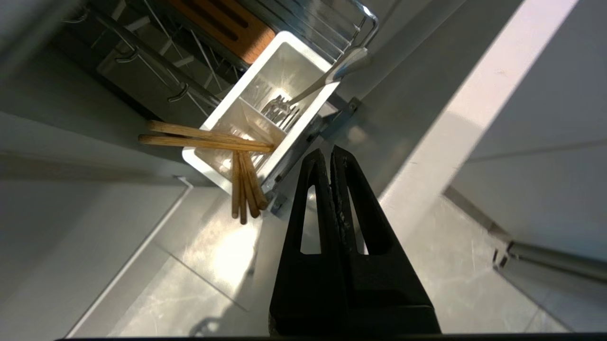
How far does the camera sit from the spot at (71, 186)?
9.6 inches
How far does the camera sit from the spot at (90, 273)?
15.0 inches
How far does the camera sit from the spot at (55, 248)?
10.8 inches
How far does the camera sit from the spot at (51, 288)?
12.3 inches
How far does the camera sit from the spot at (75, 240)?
11.7 inches
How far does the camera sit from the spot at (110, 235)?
14.6 inches
